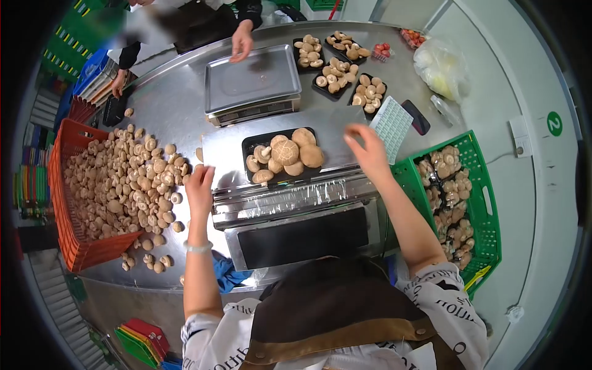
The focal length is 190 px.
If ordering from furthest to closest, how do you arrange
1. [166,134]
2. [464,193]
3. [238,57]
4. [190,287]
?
[166,134] > [464,193] > [238,57] > [190,287]

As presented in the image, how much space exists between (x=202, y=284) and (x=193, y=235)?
10.1 cm

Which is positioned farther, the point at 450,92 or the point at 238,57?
the point at 450,92

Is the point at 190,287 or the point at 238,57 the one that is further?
the point at 238,57

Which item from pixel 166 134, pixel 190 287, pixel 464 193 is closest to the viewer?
pixel 190 287

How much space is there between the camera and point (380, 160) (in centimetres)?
34.9

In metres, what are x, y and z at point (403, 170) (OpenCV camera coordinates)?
(0.305, -0.042, 0.507)

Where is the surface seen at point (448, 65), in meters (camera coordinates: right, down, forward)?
(0.548, -0.441, 0.441)

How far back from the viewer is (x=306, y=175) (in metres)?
0.472

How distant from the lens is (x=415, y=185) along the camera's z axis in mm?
475

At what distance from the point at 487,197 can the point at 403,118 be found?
44.3 cm

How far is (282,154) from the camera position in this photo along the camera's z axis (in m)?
0.408

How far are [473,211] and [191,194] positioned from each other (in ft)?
2.888

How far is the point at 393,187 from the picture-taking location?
13.67 inches

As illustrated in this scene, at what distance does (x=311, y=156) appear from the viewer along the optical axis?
424mm

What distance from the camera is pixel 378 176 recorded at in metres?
0.353

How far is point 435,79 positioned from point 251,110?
722 millimetres

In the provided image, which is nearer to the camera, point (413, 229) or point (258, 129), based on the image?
point (413, 229)

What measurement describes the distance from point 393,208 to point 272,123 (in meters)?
0.356

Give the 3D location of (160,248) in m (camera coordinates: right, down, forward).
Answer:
(-0.581, 0.267, 0.592)

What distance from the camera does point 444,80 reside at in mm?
488

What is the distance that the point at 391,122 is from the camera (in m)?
0.624

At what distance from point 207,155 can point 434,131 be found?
90.4cm
